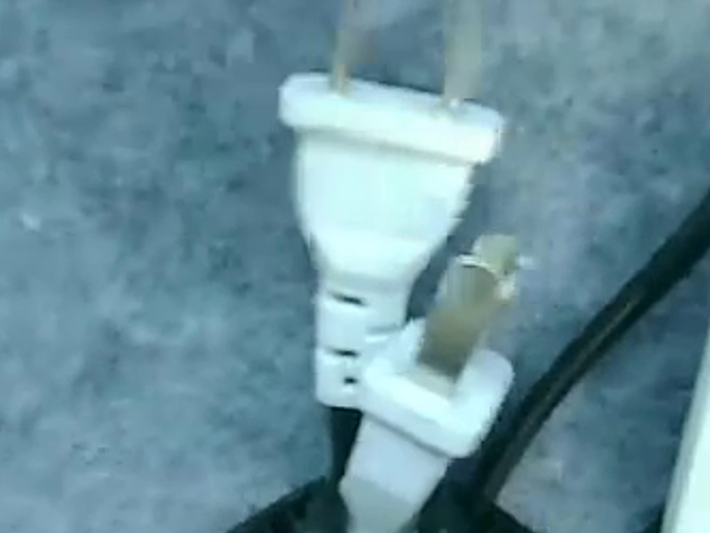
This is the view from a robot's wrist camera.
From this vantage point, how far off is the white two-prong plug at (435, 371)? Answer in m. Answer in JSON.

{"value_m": 0.103}

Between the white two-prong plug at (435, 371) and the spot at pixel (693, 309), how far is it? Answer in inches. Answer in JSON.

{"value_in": 1.4}

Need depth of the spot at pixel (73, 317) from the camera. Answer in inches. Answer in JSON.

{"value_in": 5.0}

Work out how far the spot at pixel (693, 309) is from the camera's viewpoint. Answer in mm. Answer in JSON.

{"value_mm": 115}

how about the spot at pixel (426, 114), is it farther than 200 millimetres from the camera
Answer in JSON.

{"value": false}

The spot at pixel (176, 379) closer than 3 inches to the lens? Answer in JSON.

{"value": false}

